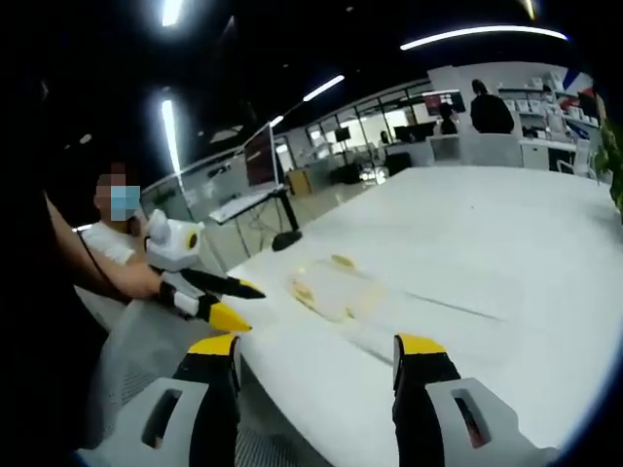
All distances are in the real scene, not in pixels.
The point at <274, 312> lies at a distance from the point at <458, 353> of about 293mm.
The straight-line distance between the point at <421, 112> and the point at <426, 208> is 5030mm.
The straight-line distance between the point at <471, 355> and the point at <311, 338> is 212mm.
The point at <426, 208> is at a depth of 520mm.
Judging by eye, the point at <428, 330> is 208mm from the camera.
The estimated depth of the point at <471, 355> from the camera is 149mm.
